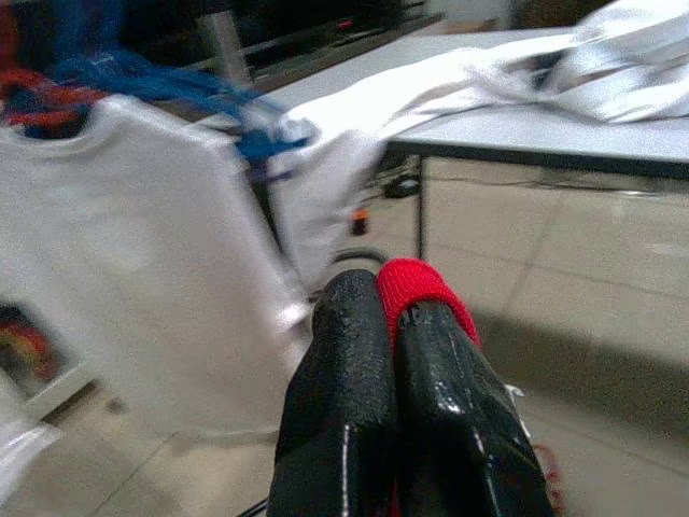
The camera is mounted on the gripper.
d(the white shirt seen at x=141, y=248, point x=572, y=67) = 0.465 m.
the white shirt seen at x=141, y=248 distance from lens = 0.455 m.
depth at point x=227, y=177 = 0.376 m.
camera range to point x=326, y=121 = 0.487 m.
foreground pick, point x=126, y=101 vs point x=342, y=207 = Point x=126, y=101.
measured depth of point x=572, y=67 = 0.420 m.
